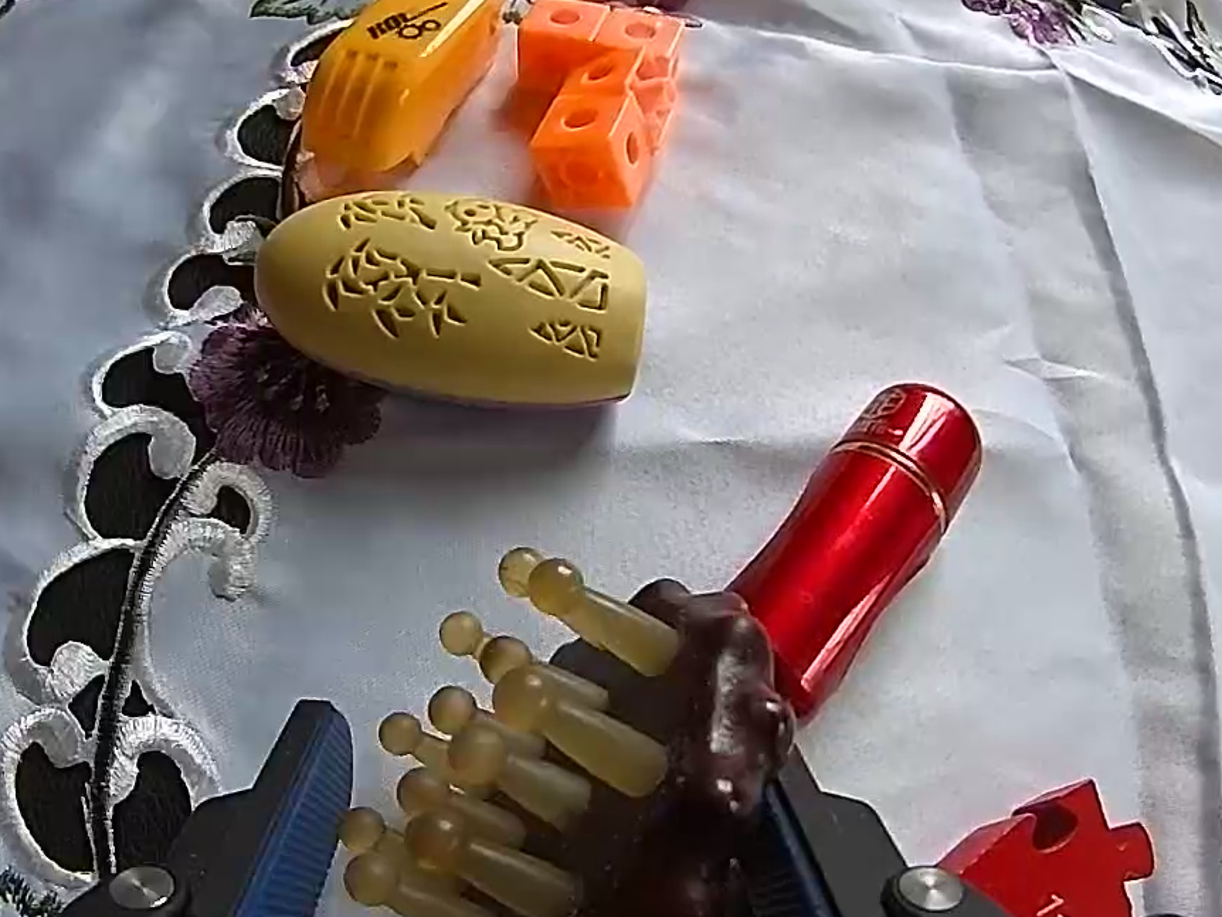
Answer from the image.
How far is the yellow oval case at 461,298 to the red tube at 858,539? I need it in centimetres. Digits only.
8.0
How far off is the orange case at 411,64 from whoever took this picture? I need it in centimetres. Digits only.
17.5
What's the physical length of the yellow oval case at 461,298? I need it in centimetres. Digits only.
7.3
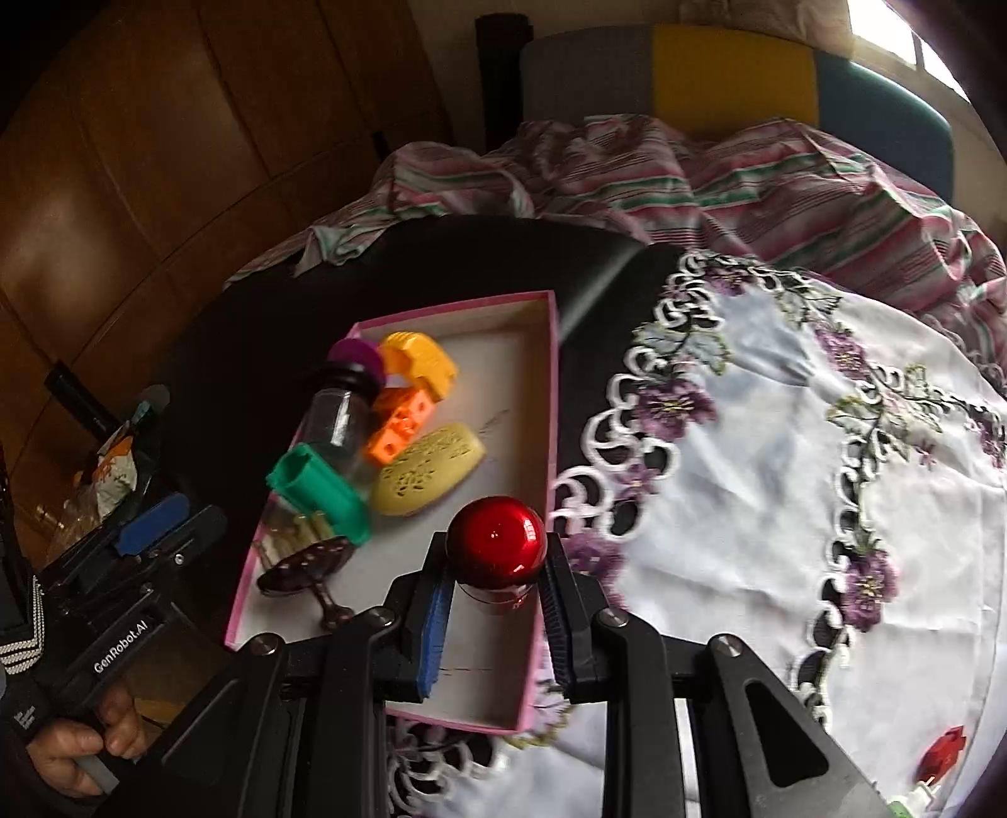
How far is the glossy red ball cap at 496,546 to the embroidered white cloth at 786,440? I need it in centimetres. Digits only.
22.7
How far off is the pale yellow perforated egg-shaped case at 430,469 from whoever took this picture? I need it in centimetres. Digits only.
22.2
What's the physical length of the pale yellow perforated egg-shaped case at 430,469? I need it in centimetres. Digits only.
7.6
